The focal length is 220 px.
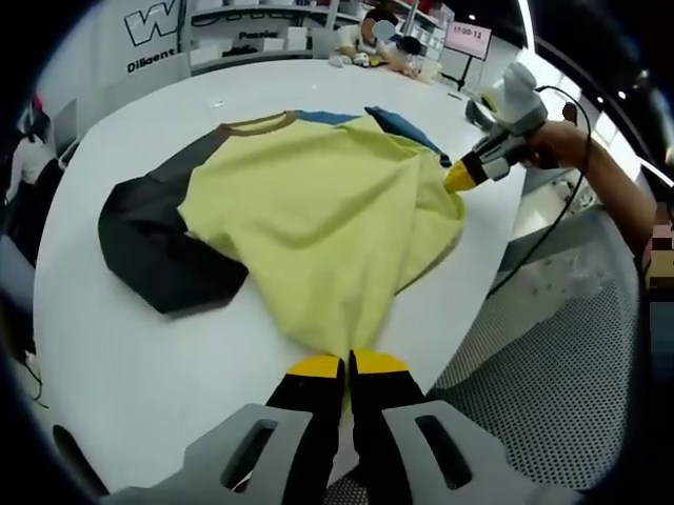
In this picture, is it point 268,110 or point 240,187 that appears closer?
point 240,187

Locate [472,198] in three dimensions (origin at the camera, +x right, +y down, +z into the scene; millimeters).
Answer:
(198, -83, 292)

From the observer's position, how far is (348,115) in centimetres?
37.2

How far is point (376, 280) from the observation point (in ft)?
0.522

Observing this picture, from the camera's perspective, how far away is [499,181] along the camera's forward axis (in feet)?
1.202

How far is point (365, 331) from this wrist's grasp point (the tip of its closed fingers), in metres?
0.023

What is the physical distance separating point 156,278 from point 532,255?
16.53 inches

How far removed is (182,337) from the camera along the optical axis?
0.125 metres

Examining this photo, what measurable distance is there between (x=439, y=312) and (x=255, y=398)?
16.0cm

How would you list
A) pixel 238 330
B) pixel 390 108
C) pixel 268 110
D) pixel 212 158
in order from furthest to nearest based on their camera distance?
pixel 390 108 > pixel 268 110 > pixel 212 158 > pixel 238 330

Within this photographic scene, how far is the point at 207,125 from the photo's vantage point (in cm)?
29.2

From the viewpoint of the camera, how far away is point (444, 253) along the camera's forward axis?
0.212 meters

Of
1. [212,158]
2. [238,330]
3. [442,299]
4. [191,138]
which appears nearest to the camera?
[238,330]

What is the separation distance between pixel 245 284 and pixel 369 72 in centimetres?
115.1

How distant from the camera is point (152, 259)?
0.142 m

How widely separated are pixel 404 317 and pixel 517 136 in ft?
0.763

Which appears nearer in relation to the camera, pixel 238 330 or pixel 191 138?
pixel 238 330

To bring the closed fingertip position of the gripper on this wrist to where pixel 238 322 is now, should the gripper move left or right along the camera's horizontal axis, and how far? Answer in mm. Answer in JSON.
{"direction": "left", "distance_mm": 72}

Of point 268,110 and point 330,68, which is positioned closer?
point 268,110

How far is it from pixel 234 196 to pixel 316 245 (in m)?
0.095

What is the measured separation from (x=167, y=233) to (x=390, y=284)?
20.1cm

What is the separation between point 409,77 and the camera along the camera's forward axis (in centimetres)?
102.0

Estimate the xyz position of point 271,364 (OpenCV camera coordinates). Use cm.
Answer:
(-4.8, 7.5, 13.2)

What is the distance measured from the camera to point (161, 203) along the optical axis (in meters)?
0.177

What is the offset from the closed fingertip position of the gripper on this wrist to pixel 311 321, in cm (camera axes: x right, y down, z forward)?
(-1.6, -0.9, 0.7)

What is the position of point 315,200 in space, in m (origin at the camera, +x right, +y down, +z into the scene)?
(-0.023, -0.045, 0.190)

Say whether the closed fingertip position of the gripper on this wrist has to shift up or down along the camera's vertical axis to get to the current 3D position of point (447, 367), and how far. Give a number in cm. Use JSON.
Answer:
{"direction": "down", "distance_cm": 5.1}
